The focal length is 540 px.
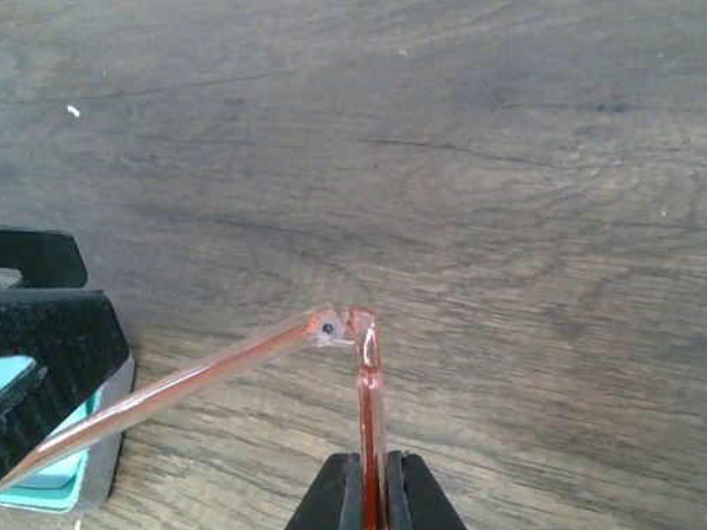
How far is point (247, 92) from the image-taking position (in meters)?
0.269

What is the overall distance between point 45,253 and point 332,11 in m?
0.184

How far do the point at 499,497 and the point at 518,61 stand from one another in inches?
6.29

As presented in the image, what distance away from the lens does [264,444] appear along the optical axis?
0.195 metres

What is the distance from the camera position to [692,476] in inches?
5.53

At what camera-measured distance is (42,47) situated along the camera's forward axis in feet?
1.206

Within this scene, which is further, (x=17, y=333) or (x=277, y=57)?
(x=277, y=57)

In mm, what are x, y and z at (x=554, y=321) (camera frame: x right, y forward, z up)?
(64, 170, -18)

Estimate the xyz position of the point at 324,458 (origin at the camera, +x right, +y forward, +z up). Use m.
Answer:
(-0.010, 0.184, -0.067)

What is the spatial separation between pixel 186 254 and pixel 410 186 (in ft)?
0.348

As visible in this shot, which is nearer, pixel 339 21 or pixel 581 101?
pixel 581 101

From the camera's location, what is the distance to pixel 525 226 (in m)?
0.186

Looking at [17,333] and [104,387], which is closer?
[17,333]

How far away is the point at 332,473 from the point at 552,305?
0.377 ft

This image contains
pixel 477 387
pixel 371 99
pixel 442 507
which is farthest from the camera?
pixel 371 99

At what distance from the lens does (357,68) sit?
0.804ft

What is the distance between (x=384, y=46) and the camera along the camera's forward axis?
0.799 feet

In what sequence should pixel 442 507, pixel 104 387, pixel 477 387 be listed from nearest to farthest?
pixel 442 507, pixel 477 387, pixel 104 387

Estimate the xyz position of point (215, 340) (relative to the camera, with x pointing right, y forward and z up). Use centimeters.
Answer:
(-5.6, 22.1, -3.1)

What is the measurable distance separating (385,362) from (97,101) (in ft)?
0.794

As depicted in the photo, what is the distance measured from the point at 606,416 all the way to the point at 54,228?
0.278m

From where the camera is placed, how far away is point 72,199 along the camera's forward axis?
29.4 centimetres

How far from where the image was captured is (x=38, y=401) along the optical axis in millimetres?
94
